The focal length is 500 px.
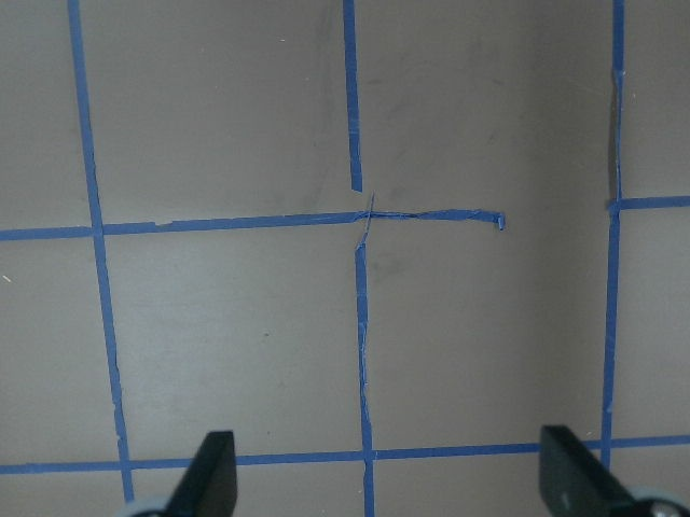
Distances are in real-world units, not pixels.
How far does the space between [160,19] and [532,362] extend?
0.468 meters

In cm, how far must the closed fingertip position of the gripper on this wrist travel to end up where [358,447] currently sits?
36.7

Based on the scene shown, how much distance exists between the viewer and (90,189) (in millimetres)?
464

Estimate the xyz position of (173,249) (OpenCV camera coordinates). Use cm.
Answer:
(-16.4, -1.0, 47.3)

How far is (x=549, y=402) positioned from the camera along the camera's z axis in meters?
0.494

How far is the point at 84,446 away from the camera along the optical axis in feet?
1.652

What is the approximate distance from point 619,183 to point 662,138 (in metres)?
0.055

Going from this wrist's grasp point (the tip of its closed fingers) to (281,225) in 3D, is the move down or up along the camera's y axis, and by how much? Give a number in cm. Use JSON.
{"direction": "up", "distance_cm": 9.0}

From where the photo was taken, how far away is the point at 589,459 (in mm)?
123

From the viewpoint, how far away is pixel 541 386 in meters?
0.492

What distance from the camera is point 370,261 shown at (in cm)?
47.3

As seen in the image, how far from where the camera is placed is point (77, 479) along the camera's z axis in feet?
1.671

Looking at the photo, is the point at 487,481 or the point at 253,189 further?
the point at 487,481

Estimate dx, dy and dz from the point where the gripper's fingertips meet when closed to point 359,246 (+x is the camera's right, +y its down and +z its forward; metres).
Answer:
(0.000, -0.071, 0.311)

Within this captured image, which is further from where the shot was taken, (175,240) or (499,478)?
(499,478)

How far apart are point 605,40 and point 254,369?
1.452ft

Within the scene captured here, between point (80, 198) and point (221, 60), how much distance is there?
0.183m

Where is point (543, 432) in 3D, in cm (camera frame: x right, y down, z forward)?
(5.6, 4.9, 14.2)

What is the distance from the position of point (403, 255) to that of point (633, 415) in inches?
11.09

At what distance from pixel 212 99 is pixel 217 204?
0.094 metres

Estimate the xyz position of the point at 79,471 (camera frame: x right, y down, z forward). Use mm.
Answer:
(-273, 216, 508)

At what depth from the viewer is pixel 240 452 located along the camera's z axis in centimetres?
50.4

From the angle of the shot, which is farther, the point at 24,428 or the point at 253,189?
the point at 24,428

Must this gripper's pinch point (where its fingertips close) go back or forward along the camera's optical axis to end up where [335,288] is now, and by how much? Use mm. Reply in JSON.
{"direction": "forward", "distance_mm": 317}

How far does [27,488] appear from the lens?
1.677 feet
